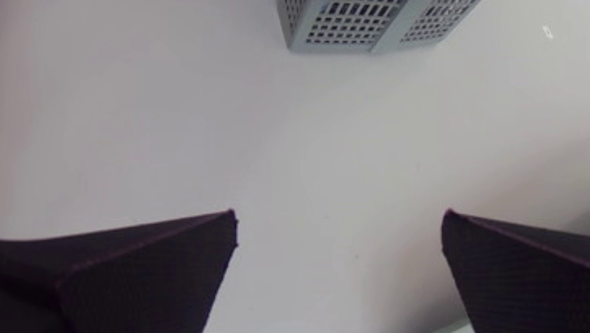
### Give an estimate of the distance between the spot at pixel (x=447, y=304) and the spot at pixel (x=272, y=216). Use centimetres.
Estimated: 13.6 centimetres.

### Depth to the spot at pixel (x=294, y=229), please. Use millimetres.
The spot at pixel (x=294, y=229) sits about 227 millimetres away.

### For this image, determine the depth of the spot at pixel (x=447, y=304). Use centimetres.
Approximately 23.2 centimetres.

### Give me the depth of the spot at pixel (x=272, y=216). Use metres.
It's 0.226 metres away.

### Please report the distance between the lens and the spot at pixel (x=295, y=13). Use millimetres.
237 millimetres or so.

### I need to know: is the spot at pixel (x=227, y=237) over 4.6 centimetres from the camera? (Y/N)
Y.

